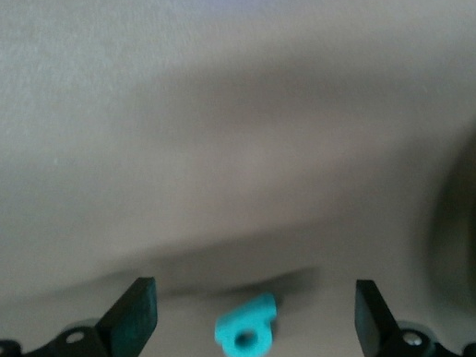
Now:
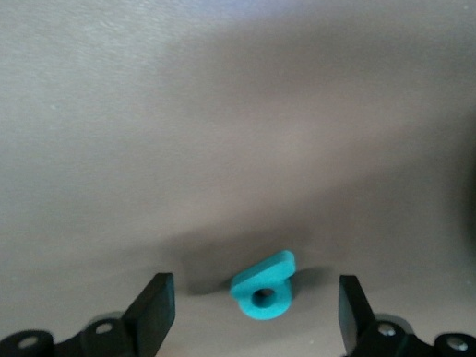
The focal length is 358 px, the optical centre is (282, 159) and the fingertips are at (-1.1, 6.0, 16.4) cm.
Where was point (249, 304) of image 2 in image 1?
[232, 346]
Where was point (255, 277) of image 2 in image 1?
[238, 318]
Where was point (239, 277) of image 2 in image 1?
[222, 318]
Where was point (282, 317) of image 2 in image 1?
out of view
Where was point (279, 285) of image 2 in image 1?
[261, 327]
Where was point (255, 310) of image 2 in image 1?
[237, 353]
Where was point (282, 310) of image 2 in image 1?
[263, 353]
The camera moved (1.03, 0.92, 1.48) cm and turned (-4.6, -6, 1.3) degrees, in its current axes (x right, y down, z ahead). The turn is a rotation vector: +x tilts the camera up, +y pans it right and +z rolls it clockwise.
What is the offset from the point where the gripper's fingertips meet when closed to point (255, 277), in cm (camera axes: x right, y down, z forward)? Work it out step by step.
Same point in image 1: (238, 318)
Lens distortion: small
With the camera's turn undone = (238, 318) rotated by (4.6, 6, -1.3) degrees = (280, 284)
Shift in x = 280 − 255 = 25 px
Pixels from centre = 280 − 282 = -2 px
Depth = (focal length × move right − pixels from centre × move ahead) / shift = (358 × 1.03 − (-2) × 1.48) / 25 = (368.74 − (-2.96)) / 25 = 371.7 / 25 = 14.9 cm
Right of the camera = (x − centre x) × depth / focal length = (255 − 282) × 14.9 / 358 = -1.1 cm
Down from the camera = (y − centre y) × depth / focal length = (277 − 159) × 14.9 / 358 = 4.9 cm
Offset = (right, down, depth) − fingertips = (-1.1, 4.9, 14.9) − (-1.1, 6.0, 16.4) = (0.0, -1.1, -1.5) cm
Between the fingers? maybe
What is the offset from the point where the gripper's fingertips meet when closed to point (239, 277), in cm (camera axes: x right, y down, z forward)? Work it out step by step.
Same point in image 1: (222, 318)
Lens distortion: small
With the camera's turn undone = (222, 318) rotated by (4.6, 6, -1.3) degrees = (264, 284)
Shift in x = 264 − 239 = 25 px
Pixels from centre = 264 − 282 = -18 px
Depth = (focal length × move right − pixels from centre × move ahead) / shift = (358 × 1.03 − (-18) × 1.48) / 25 = (368.74 − (-26.64)) / 25 = 395.38 / 25 = 15.8 cm
Right of the camera = (x − centre x) × depth / focal length = (239 − 282) × 15.8 / 358 = -1.9 cm
Down from the camera = (y − centre y) × depth / focal length = (277 − 159) × 15.8 / 358 = 5.2 cm
Offset = (right, down, depth) − fingertips = (-1.9, 5.2, 15.8) − (-1.1, 6.0, 16.4) = (-0.8, -0.8, -0.6) cm
Between the fingers? yes
